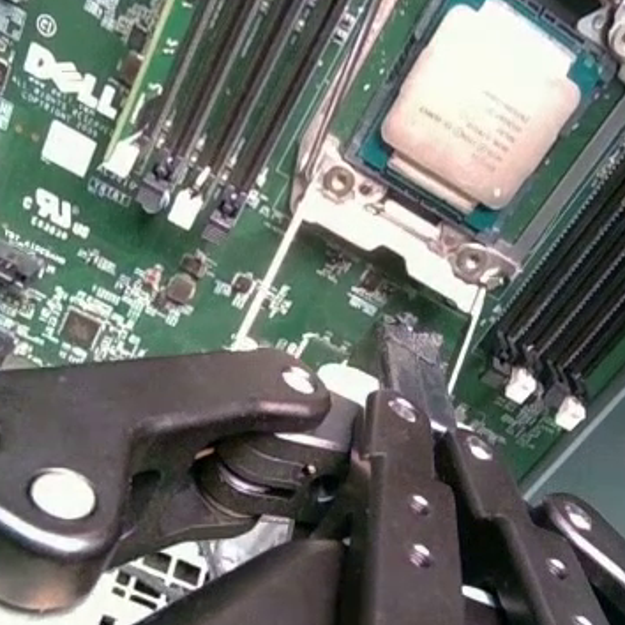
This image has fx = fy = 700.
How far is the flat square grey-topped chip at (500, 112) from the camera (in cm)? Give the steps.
True size ≈ 4.4 cm
Edge pixels: (413, 62), (552, 142)
Size in the image = √((552 - 413)² + (142 - 62)²) = 160 px
Depth = focal length · true size / size in the image = 700 · 4.4 / 160 = 19.3 cm
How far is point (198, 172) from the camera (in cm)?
19.7
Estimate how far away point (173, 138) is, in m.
0.193
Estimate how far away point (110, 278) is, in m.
0.221
